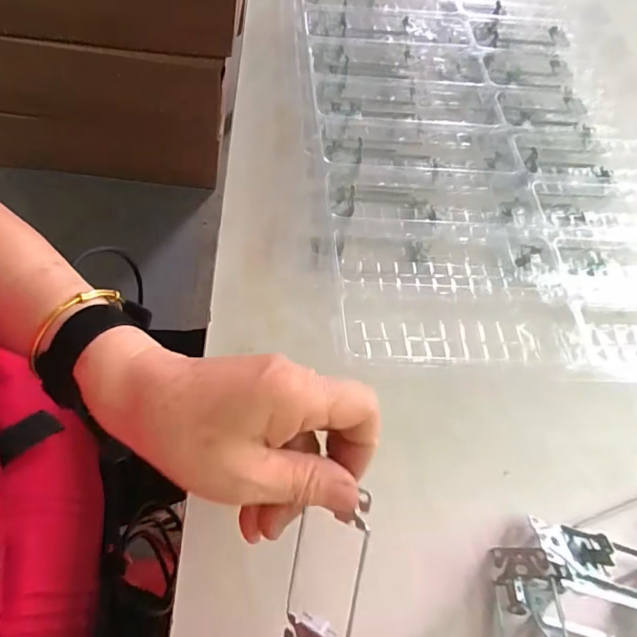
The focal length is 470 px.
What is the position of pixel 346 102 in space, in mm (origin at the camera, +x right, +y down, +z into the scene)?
(23, -208, 440)

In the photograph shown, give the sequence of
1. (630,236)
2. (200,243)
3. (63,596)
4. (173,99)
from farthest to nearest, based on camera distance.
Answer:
(200,243) → (173,99) → (630,236) → (63,596)

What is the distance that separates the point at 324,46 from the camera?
443 millimetres

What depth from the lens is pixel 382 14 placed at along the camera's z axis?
1.610 ft

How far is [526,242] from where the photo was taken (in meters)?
0.42

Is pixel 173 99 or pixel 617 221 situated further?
pixel 173 99

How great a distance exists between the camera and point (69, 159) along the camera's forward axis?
1.11 m

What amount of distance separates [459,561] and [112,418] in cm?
24.6

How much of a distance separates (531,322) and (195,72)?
2.802 ft

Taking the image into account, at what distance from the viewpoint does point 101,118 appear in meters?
1.02

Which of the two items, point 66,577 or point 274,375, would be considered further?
point 66,577

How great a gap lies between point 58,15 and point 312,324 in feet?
2.69

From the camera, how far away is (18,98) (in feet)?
3.06

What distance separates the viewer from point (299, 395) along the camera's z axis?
0.762ft

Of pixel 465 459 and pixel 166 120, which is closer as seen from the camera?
pixel 465 459

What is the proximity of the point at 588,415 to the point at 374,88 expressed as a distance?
0.32m

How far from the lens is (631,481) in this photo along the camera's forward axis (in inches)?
15.58

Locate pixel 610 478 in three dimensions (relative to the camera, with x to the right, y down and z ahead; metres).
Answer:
(0.196, 0.107, 0.394)

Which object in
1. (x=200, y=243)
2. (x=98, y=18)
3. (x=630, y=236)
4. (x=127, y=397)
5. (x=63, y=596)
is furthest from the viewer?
(x=200, y=243)

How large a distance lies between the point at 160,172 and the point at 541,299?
1057mm

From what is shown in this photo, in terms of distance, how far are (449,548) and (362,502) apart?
121 mm

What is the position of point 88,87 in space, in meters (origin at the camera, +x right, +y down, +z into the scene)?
(-0.523, -0.522, 0.935)

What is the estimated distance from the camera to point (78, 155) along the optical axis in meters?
1.11
